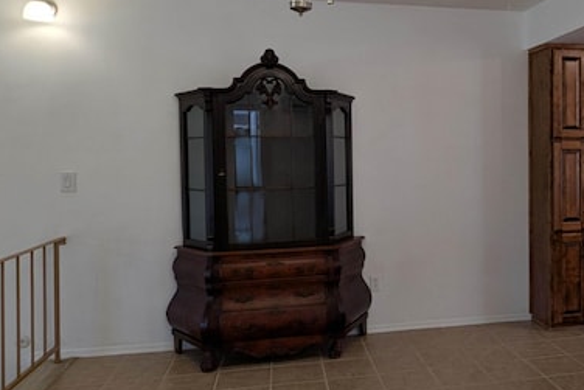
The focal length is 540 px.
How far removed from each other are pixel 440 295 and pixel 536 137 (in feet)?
4.48

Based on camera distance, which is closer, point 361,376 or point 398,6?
point 361,376

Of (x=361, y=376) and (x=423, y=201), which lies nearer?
(x=361, y=376)

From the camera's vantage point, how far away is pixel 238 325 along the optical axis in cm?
332

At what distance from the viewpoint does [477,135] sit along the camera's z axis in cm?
382

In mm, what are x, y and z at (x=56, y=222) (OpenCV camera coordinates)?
(-1477, 166, 3694)

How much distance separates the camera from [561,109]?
11.6 feet

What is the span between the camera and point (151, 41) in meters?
3.64

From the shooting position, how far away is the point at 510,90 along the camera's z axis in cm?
382

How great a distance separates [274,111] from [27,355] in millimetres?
2216

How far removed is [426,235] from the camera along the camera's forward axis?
3.85 metres

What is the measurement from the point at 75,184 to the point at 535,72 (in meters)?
3.27

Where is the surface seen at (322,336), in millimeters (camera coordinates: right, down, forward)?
(198, 859, 3362)

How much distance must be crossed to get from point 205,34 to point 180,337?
1.98 m

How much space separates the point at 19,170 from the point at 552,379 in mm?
3451

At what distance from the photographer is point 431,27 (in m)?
3.74

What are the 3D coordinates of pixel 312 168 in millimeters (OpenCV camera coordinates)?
(141, -170, 3402)

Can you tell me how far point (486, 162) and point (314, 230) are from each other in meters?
1.44

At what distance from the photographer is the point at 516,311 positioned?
3946mm

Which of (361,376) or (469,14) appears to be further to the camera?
(469,14)

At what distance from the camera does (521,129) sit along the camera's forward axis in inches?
151
